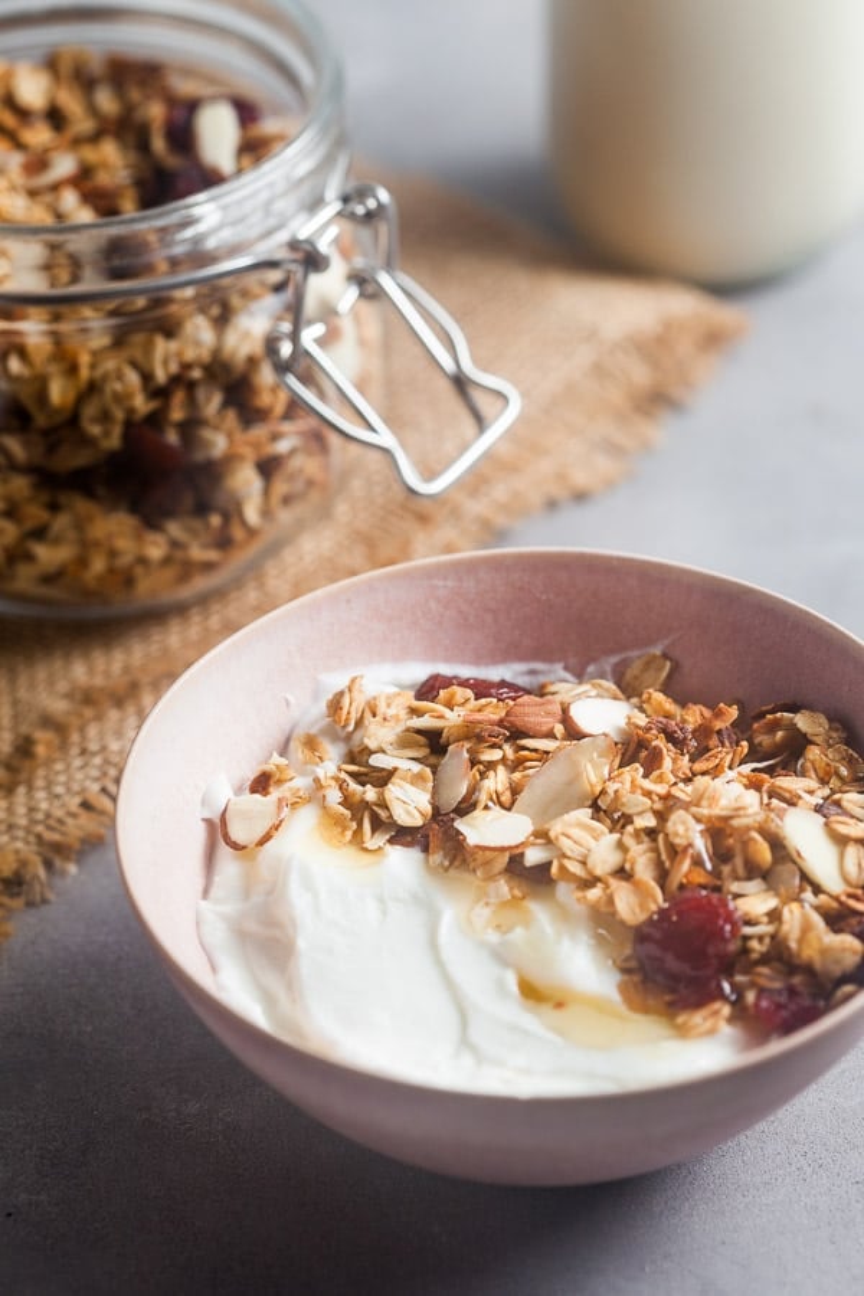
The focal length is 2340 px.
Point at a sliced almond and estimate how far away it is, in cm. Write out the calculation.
Location: (566, 779)
Opposite edges: (520, 814), (612, 740)
Size in the image = √((612 − 520)² + (814 − 740)²) = 118 px
Actual size ≈ 1.9 cm
Depth = focal length × actual size ÷ size in the image = 2340 × 1.9 ÷ 118 = 37.7 cm
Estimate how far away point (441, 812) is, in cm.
38.5
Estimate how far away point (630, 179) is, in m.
0.565
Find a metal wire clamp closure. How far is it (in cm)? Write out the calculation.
Location: (411, 311)
Opposite edges: (313, 219), (460, 475)
Size in the image = √((460 − 313)² + (475 − 219)²) = 295 px
Actual size ≈ 5.8 cm
Depth = focal length × actual size ÷ size in the image = 2340 × 5.8 ÷ 295 = 46.0 cm
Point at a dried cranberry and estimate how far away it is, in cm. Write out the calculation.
Location: (690, 945)
Opposite edges: (676, 1002), (710, 892)
Size in the image = √((710 − 676)² + (1002 − 892)²) = 115 px
Actual size ≈ 1.7 cm
Depth = focal length × actual size ÷ size in the image = 2340 × 1.7 ÷ 115 = 34.6 cm
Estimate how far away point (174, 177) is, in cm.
49.3
